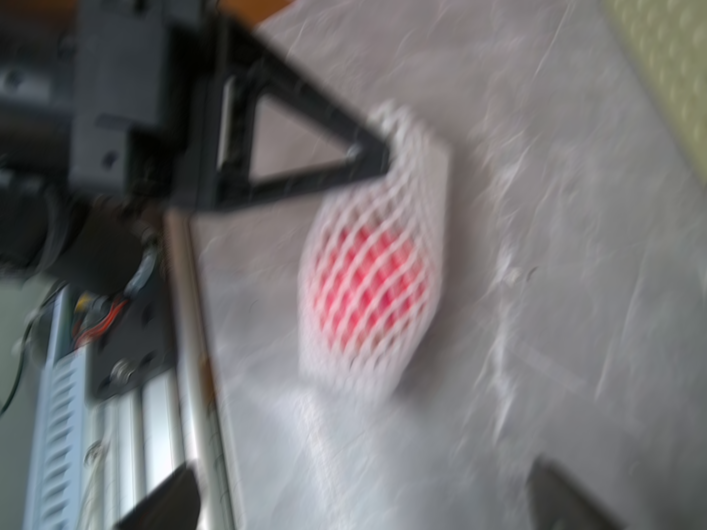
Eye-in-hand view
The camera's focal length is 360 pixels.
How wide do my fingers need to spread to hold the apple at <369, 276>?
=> Approximately 2.7 inches.
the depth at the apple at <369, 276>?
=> Approximately 6.5 inches.
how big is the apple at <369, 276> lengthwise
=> Approximately 5.1 inches.
